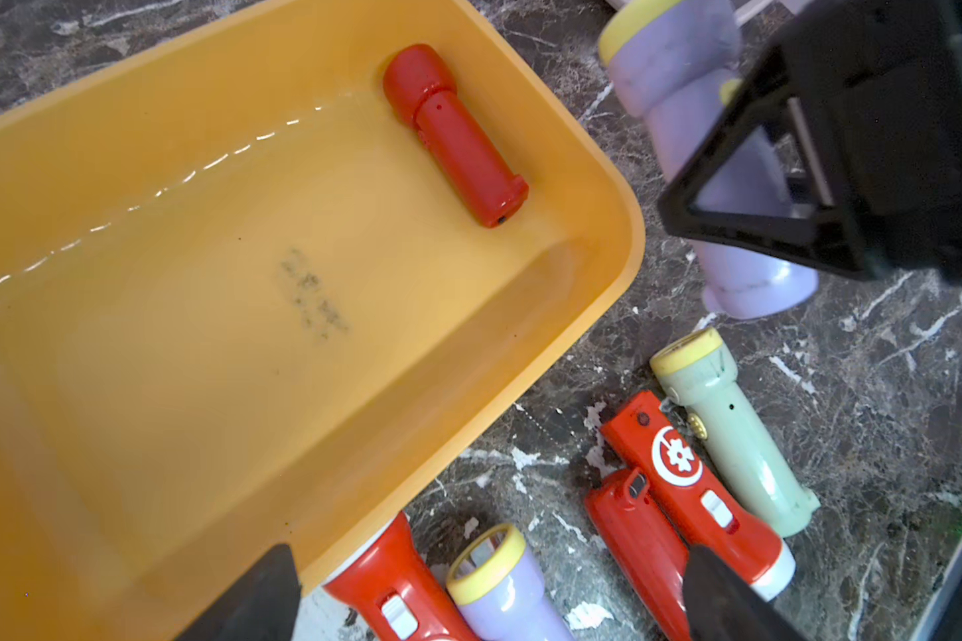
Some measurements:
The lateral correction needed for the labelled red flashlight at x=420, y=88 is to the left.
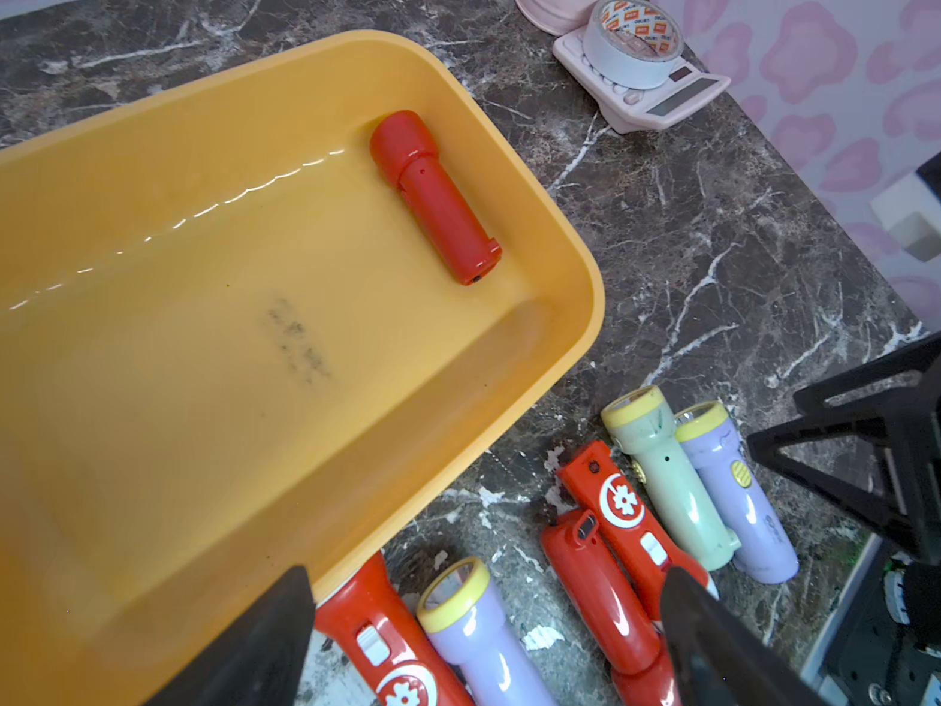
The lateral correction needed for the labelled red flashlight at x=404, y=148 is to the left.
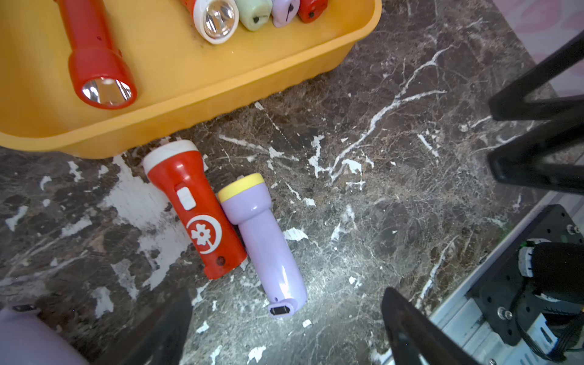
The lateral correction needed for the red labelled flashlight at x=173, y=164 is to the left.
